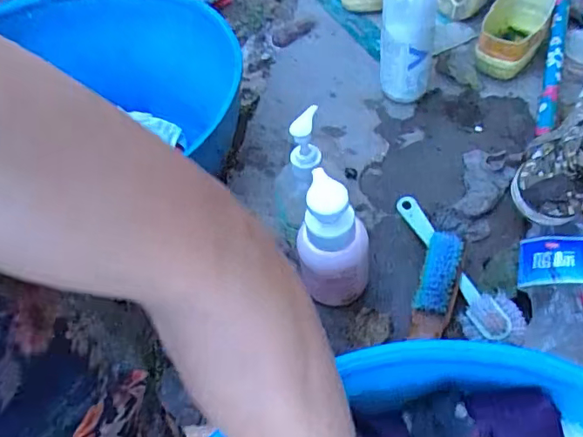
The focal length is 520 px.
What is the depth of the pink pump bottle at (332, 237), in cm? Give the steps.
Opposite edges: (322, 168), (322, 305)
Real size ≈ 13.2 cm
Apparent size = 305 - 168 = 137 px
Depth = focal length · real size / apparent size = 520 · 13.2 / 137 = 50.1 cm
